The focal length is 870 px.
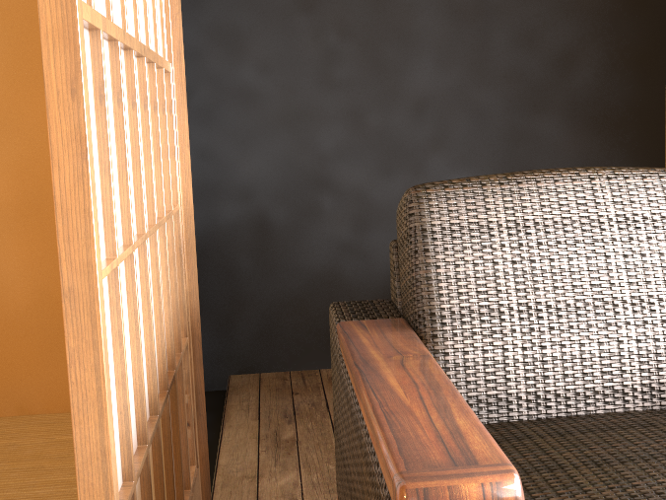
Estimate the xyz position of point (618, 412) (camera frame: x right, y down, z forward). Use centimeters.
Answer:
(46, 26, 140)

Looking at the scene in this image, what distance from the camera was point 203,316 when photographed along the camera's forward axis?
3.10 meters

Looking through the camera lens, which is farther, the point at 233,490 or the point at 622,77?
the point at 622,77

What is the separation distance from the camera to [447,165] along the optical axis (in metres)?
3.09

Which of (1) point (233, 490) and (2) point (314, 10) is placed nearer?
(1) point (233, 490)

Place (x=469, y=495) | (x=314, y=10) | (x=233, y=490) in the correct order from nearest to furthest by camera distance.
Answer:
1. (x=469, y=495)
2. (x=233, y=490)
3. (x=314, y=10)

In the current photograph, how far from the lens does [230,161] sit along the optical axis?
3.03 metres

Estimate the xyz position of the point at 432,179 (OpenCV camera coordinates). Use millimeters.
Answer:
(352, -249, 3093)

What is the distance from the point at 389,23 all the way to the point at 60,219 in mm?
2252

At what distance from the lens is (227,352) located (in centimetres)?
312

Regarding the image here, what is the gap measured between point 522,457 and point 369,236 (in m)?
1.93

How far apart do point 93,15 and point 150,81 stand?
0.58 m

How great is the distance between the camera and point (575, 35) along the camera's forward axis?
3.06 metres

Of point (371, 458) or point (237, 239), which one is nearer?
point (371, 458)

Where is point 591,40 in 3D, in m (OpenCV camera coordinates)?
(0.92, -0.74, 3.07)

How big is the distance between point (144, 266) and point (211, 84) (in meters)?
1.72

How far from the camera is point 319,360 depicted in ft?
10.3

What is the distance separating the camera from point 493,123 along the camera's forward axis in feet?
10.1

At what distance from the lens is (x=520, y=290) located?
1.43m

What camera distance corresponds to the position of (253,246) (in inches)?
121

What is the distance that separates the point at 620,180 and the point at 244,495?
1.16 metres

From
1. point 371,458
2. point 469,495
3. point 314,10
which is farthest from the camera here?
point 314,10

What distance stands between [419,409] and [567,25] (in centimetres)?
237
